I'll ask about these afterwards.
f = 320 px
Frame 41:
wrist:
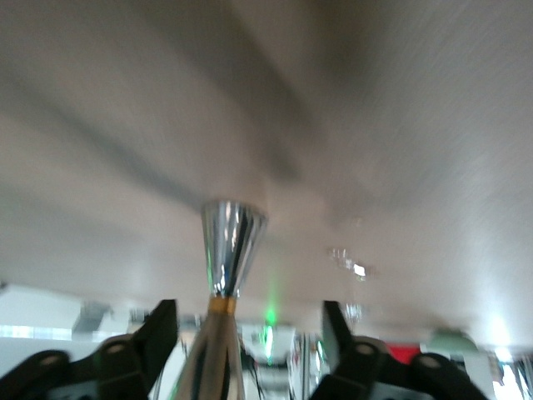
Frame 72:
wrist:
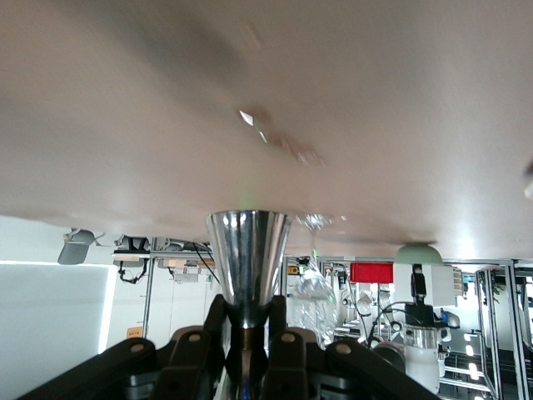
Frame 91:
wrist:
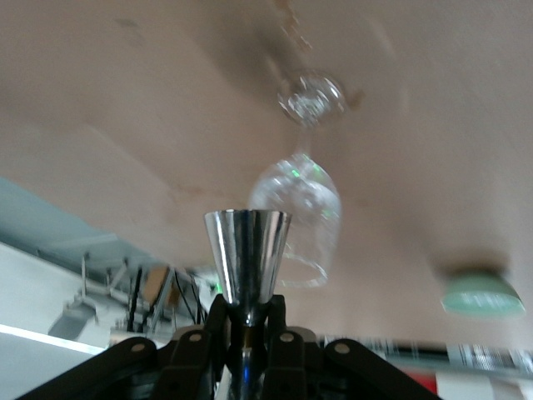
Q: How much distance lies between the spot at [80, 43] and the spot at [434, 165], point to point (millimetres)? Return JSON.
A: {"answer_mm": 424}
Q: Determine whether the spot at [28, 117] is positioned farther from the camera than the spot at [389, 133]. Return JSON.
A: {"answer": true}
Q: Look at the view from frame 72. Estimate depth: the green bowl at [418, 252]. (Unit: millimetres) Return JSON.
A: {"answer_mm": 892}
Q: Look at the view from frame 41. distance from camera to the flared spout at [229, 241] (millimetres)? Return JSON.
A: {"answer_mm": 178}
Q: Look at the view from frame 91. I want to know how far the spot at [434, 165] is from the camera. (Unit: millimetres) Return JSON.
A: {"answer_mm": 398}
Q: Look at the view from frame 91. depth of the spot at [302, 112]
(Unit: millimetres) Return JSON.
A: {"answer_mm": 362}
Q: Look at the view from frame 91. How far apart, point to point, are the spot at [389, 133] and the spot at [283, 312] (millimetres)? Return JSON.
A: {"answer_mm": 288}
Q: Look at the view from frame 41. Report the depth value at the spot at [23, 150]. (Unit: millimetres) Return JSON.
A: {"answer_mm": 139}
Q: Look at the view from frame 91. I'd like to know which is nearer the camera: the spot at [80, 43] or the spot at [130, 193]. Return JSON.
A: {"answer": "spot at [80, 43]"}
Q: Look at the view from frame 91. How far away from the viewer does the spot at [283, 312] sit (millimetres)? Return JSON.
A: {"answer_mm": 143}
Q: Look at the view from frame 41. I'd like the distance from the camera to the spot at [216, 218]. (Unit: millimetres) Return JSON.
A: {"answer_mm": 181}
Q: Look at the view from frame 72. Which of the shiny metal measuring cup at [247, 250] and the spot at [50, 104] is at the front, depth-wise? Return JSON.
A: {"answer": "shiny metal measuring cup at [247, 250]"}
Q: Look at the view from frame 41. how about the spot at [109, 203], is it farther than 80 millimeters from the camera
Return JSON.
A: {"answer": true}
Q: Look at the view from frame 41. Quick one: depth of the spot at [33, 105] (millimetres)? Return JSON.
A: {"answer_mm": 111}
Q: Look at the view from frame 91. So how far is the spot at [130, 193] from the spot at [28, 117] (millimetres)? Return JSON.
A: {"answer_mm": 190}
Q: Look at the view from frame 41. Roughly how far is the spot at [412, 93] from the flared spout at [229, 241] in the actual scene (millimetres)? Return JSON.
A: {"answer_mm": 117}
